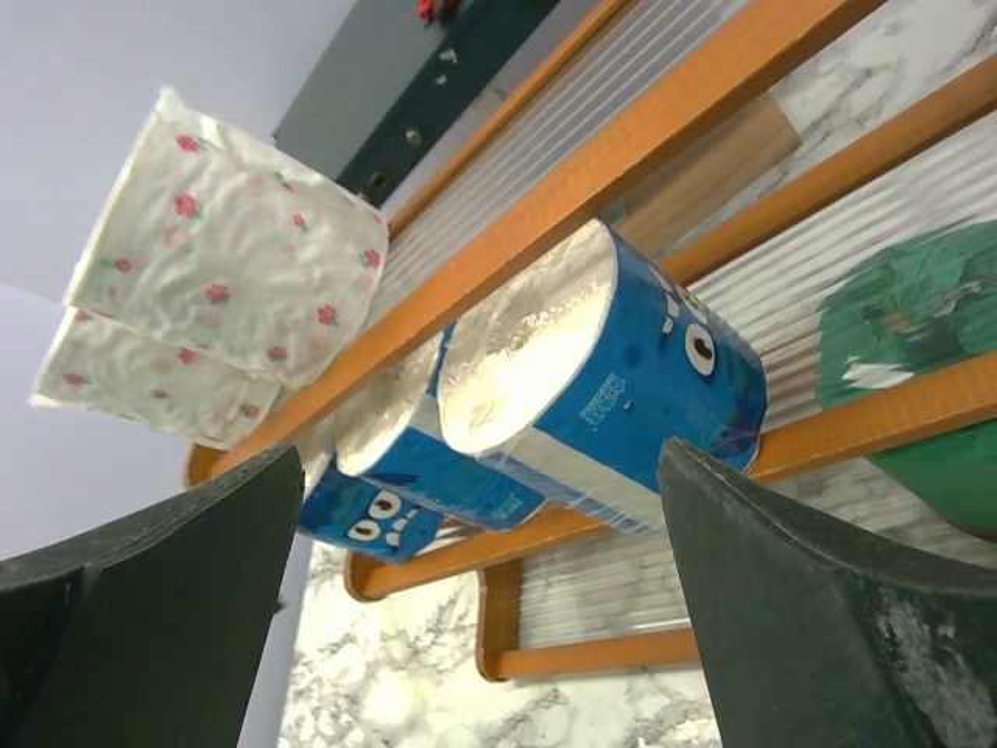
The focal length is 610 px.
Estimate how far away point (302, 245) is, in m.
0.278
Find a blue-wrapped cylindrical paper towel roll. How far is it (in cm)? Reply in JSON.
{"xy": [589, 362], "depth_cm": 20.9}
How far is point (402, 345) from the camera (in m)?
0.256
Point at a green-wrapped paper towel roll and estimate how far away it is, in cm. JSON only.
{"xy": [912, 312], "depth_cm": 24.5}
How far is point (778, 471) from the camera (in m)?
0.248
